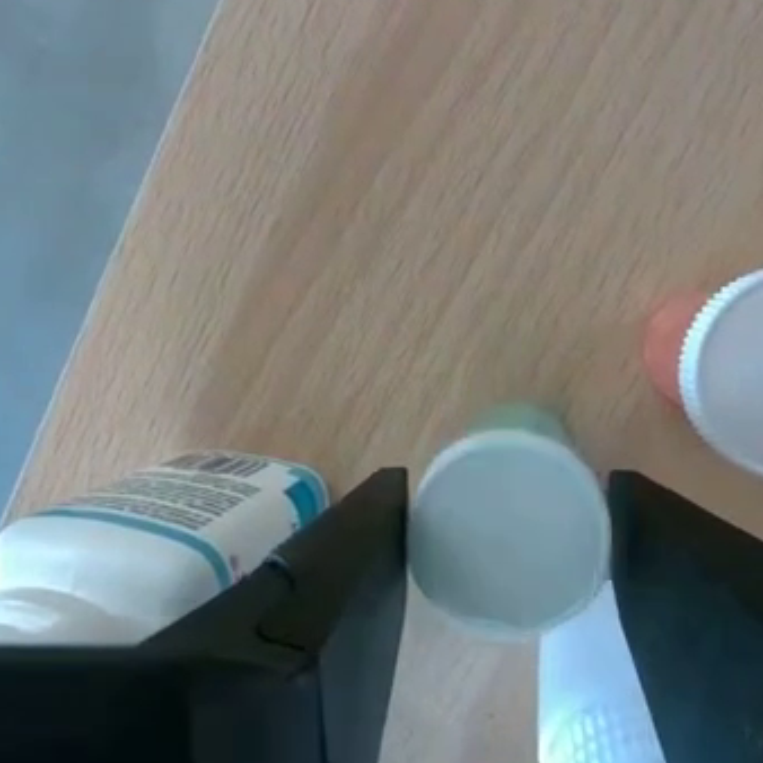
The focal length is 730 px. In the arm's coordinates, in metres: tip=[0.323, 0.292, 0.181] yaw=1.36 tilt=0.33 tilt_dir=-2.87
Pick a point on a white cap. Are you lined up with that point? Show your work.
White cap: pixel (509, 529)
Going straight down, the gripper lands at: (521, 506)
Error right in the picture ≈ 0.000 m
Error up in the picture ≈ 0.001 m
Picture right, in the arm's axes = (cos(yaw), sin(yaw)) = (cos(1.36), sin(1.36)) = (0.209, 0.978)
Picture up, in the arm's axes = (-sin(yaw), cos(yaw)) = (-0.978, 0.209)
Move = error right × picture right + error up × picture up = 0.000 × (0.209, 0.978) + 0.001 × (-0.978, 0.209) = (-0.001, 0.000) m
New position = tip + move = (0.323, 0.292) + (-0.001, 0.000) = (0.322, 0.292) m
Length of the move = √((-0.001)² + 0.000²) = 0.001 m
Lined up (within 0.02 m)? 0.001 < 0.02, so yes
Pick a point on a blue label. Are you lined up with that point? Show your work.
Blue label: pixel (156, 529)
Going straight down, the gripper lands at: (521, 506)
Error right in the picture ≈ -0.053 m
Error up in the picture ≈ -0.002 m
Picture right, in the arm's axes = (cos(yaw), sin(yaw)) = (cos(1.36), sin(1.36)) = (0.209, 0.978)
Picture up, in the arm's axes = (-sin(yaw), cos(yaw)) = (-0.978, 0.209)
Move = error right × picture right + error up × picture up = -0.053 × (0.209, 0.978) + (-0.002) × (-0.978, 0.209) = (-0.009, -0.052) m
New position = tip + move = (0.323, 0.292) + (-0.009, -0.052) = (0.314, 0.240) m
Length of the move = √((-0.009)² + (-0.052)²) = 0.053 m
Lined up (within 0.02 m)? 0.053 ≥ 0.02, so no
